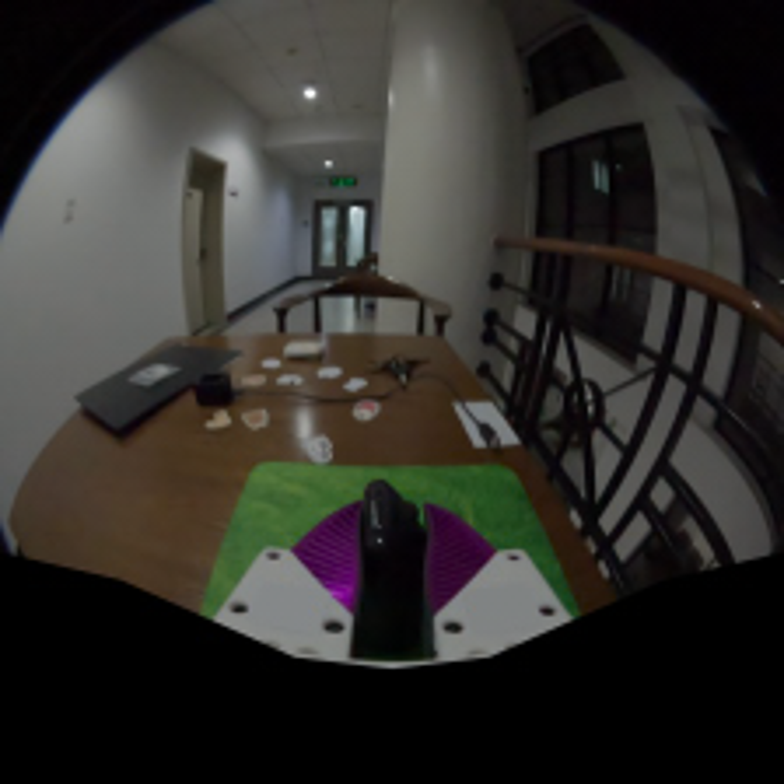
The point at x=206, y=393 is 1.7 cm above the tabletop.
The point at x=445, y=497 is 0.0 cm above the tabletop.
